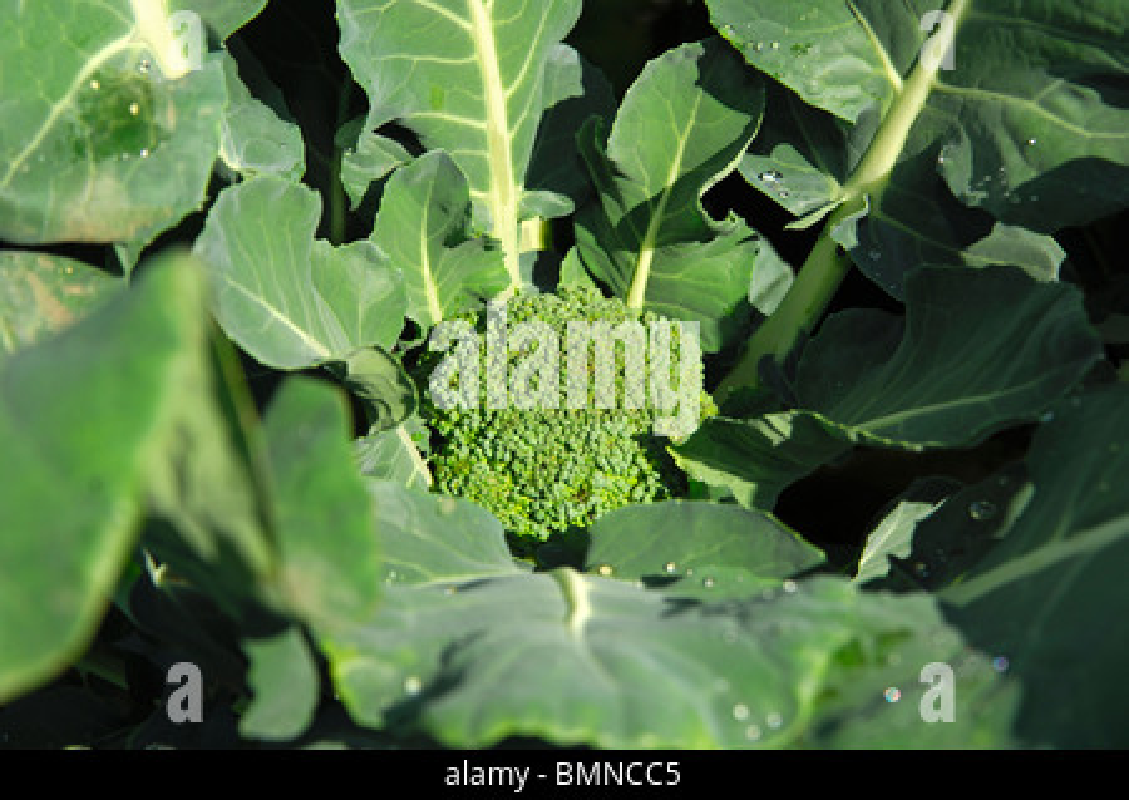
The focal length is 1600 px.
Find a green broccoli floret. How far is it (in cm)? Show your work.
Location: (563, 437)
Edges: (455, 495), (678, 339)
Span in the image = √((678 - 455)² + (495 - 339)²) = 272 px
Real span ≈ 10.4 cm
Depth = focal length · real span / span in the image = 1600 · 10.4 / 272 = 61.2 cm
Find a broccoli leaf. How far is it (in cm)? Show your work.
Location: (603, 645)
Edges: (327, 635), (994, 675)
Span in the image = √((994 - 327)² + (675 - 635)²) = 668 px
Real span ≈ 19.2 cm
Depth = focal length · real span / span in the image = 1600 · 19.2 / 668 = 46.0 cm
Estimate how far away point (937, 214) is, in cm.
63.5
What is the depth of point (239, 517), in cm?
40.3
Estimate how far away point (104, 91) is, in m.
0.566
